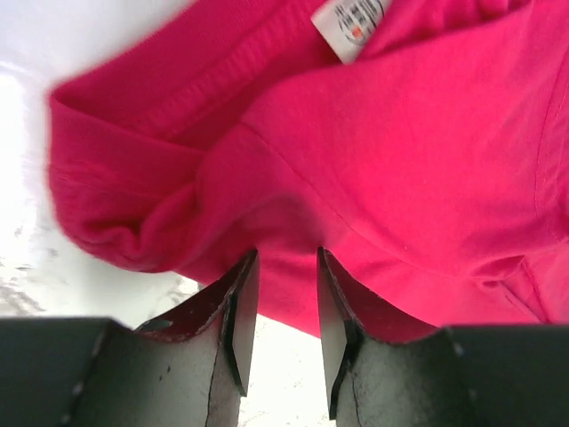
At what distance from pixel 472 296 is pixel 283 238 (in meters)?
0.157

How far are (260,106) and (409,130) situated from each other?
68 mm

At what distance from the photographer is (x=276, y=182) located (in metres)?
0.130

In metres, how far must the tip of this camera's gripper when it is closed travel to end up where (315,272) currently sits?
0.023

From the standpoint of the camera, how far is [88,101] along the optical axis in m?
0.102

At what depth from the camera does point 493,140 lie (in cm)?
17.4

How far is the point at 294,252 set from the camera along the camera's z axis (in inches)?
6.10

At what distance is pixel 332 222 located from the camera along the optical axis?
0.152 m

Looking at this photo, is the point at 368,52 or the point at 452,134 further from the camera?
the point at 452,134

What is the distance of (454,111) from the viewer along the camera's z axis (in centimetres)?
15.4

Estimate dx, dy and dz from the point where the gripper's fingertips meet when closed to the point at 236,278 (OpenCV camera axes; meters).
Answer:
(-0.015, 0.001, -0.041)

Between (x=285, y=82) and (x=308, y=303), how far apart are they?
105 mm

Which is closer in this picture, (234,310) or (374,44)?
(234,310)

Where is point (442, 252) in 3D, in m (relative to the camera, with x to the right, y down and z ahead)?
(0.084, 0.021, 0.191)

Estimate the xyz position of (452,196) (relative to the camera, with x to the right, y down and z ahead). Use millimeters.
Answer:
(85, -10, 180)

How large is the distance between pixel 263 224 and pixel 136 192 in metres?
0.049

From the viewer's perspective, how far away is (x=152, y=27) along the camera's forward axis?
0.337 feet

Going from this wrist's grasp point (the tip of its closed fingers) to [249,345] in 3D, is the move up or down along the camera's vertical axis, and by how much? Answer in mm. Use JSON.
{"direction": "down", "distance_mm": 26}

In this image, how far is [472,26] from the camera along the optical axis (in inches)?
5.41

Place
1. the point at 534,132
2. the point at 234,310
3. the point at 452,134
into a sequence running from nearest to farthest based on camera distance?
the point at 234,310 < the point at 452,134 < the point at 534,132

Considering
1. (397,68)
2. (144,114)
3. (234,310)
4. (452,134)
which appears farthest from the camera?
(452,134)

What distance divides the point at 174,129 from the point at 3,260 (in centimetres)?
7.1

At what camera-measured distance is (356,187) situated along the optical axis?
5.92 inches

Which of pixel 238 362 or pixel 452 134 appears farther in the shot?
pixel 452 134

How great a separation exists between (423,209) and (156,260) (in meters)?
0.127

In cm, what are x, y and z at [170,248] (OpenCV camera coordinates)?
(-4.3, 1.2, 12.5)

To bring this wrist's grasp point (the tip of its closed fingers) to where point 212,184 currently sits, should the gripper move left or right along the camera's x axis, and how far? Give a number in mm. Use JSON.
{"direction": "left", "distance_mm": 25}
